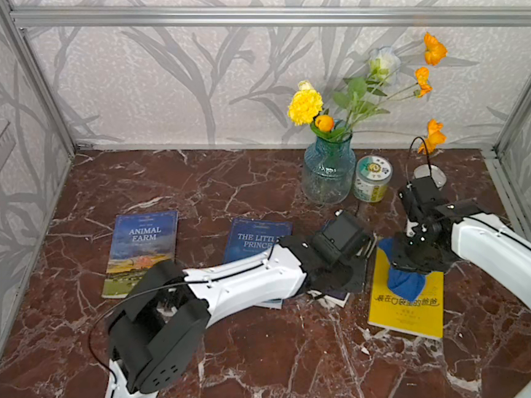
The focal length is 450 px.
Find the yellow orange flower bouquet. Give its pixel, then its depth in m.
(358, 99), 0.945 m
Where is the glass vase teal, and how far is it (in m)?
(326, 171), 1.030 m
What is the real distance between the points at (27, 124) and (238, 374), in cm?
74.9
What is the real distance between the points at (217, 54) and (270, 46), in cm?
12.5
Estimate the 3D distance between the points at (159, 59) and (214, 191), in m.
0.34
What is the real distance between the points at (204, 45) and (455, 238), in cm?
69.7
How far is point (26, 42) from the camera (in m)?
1.00
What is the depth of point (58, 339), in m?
0.90
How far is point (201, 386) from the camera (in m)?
0.84
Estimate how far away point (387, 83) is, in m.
1.05
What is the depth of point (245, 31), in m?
1.01
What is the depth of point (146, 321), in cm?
52.4
